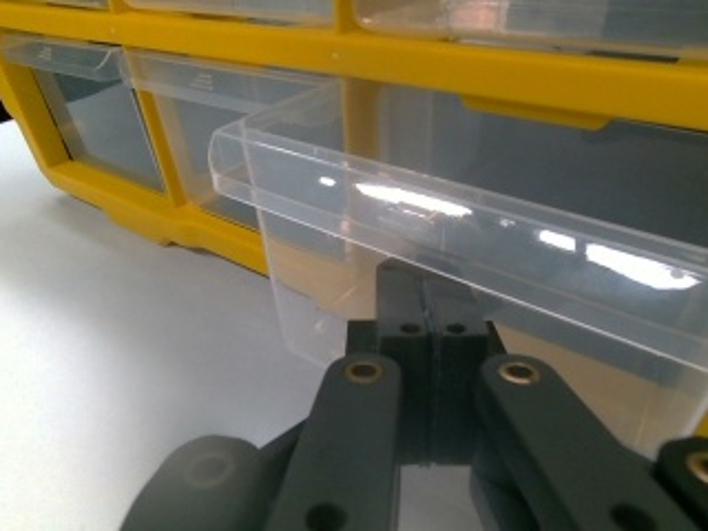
point x=425, y=220 distance from the drawer @ x=503, y=237	0.014 m
point x=127, y=56 distance to camera	0.209 m
the drawer @ x=503, y=237 depth (from camera)	0.074 m
measured depth of point x=189, y=317	0.226 m
point x=425, y=220 depth estimate	0.082 m
